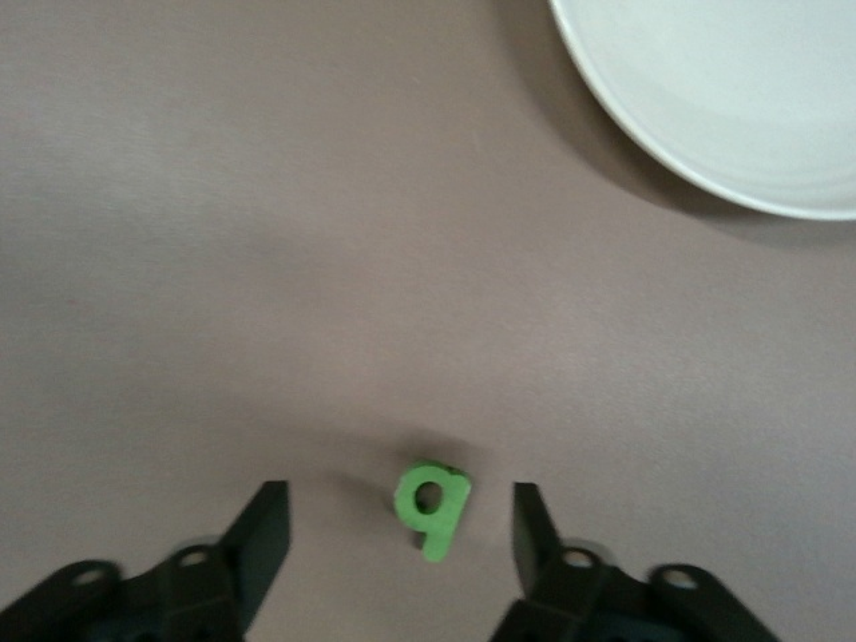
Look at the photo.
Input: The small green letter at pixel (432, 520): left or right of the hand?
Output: right
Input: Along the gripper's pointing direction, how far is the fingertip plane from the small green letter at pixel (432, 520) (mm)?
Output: 14
